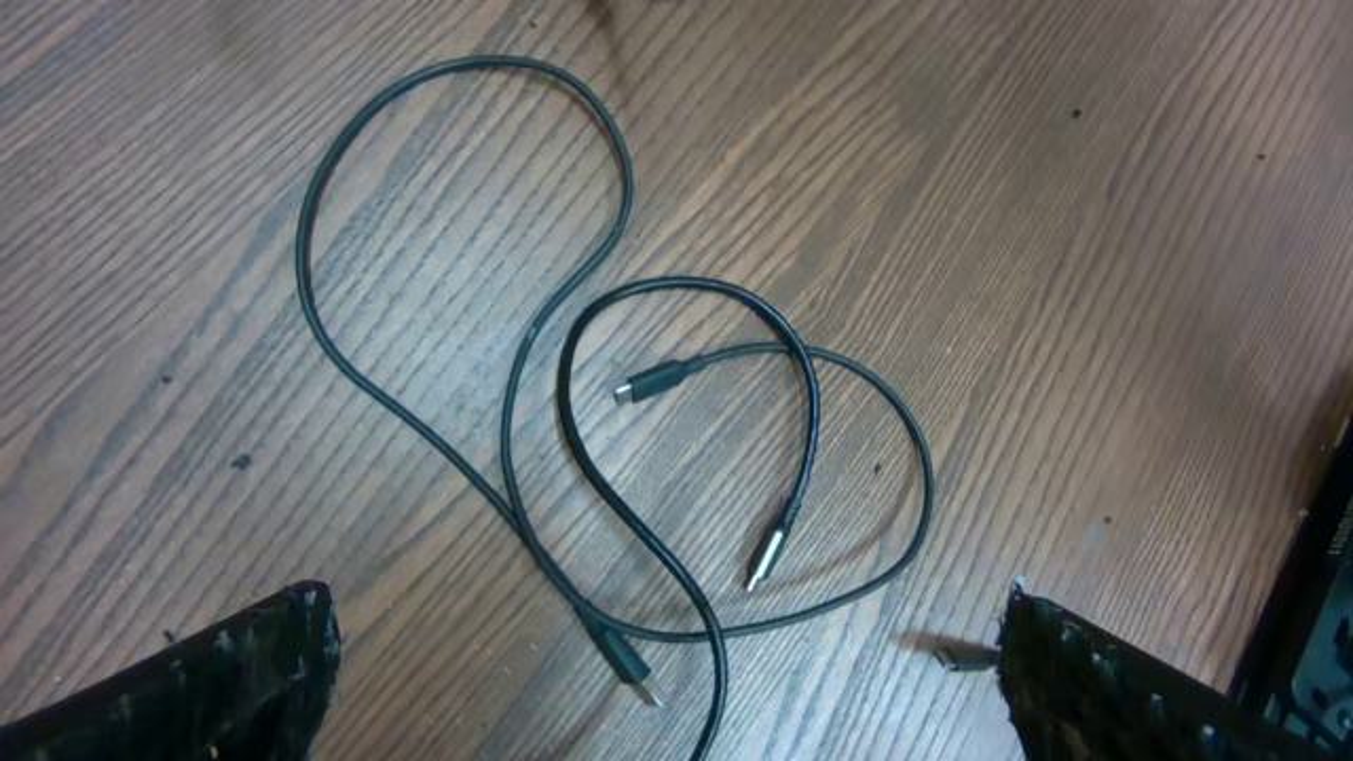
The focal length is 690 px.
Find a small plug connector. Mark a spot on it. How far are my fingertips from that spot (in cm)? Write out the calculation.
Where the fingertips would meet: pixel (671, 624), depth ≈ 9.5 cm
Small plug connector: pixel (660, 379), depth ≈ 28.8 cm
Ahead = object depth − fingertip depth = 28.8 − 9.5 = 19.3 cm
Right of the fingertips ≈ -0.7 cm
Down from the fingertips ≈ -3.5 cm
Straight-line distance = √(ahead² + right² + down²) = √(19.3² + (-0.7)² + (-3.5)²) = 19.6 cm
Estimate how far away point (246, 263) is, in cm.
26.0
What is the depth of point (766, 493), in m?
0.300
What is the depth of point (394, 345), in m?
0.269
